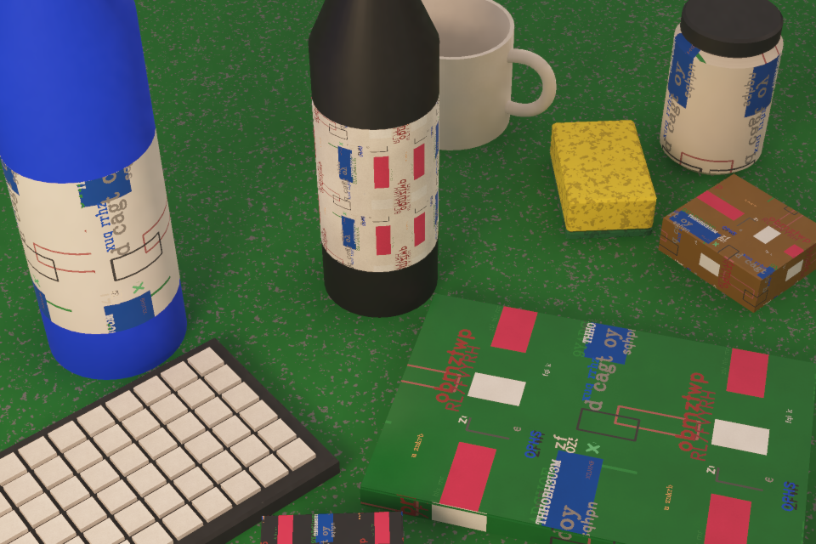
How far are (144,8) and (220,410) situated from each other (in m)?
0.49

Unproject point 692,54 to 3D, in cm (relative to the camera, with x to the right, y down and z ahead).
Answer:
(19.4, -14.8, 93.9)

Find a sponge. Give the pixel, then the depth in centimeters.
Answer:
(602,179), 93.9 centimeters

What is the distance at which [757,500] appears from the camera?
758 millimetres

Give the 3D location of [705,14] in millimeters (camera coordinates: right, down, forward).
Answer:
(204, -176, 942)

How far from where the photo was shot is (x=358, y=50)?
76.1cm

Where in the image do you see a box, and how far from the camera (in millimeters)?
(741, 241), 897 millimeters

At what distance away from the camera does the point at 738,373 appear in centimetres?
82.9

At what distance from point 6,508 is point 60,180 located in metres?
0.18

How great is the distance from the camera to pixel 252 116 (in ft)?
3.47

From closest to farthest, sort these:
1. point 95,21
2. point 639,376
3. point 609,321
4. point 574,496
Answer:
point 95,21 < point 574,496 < point 639,376 < point 609,321

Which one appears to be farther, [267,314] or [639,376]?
[267,314]

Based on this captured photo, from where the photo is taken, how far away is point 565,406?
2.660 feet

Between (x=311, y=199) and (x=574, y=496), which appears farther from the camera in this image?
(x=311, y=199)

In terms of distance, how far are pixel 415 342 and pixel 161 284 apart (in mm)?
164

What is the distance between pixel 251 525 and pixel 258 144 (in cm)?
35.7

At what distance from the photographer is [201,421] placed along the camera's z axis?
80.6 cm

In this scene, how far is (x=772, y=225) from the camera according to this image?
0.91m

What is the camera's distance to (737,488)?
0.76 metres
